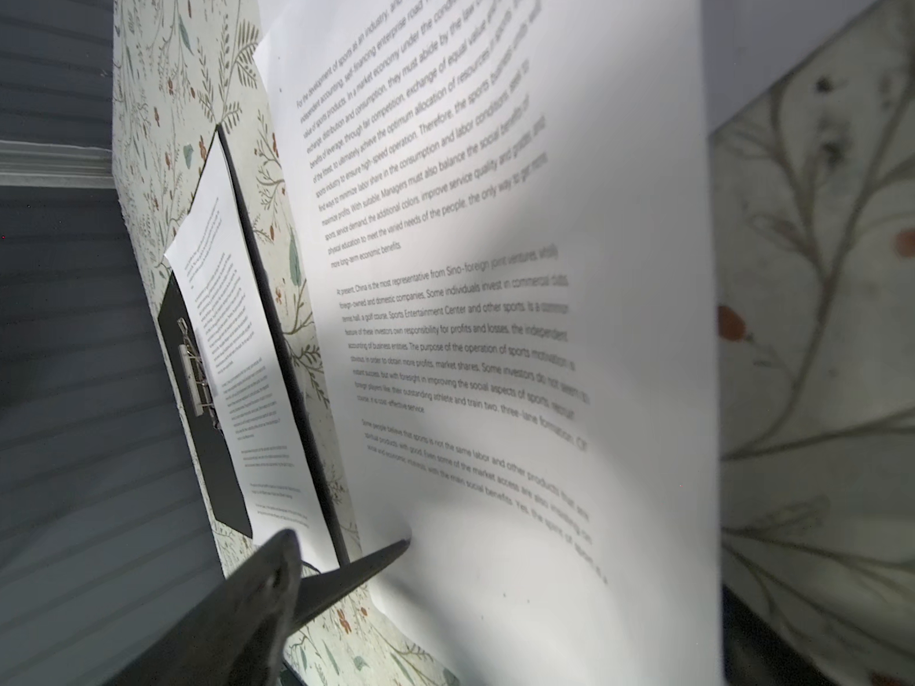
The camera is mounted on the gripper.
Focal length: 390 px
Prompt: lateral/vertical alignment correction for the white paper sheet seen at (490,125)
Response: Translate 0.6 cm to the right and 8.6 cm up.

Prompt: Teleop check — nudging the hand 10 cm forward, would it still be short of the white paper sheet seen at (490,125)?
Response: No.

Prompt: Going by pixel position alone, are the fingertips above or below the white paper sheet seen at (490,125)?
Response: The fingertips appear below the white paper sheet seen at (490,125) in the camera image.

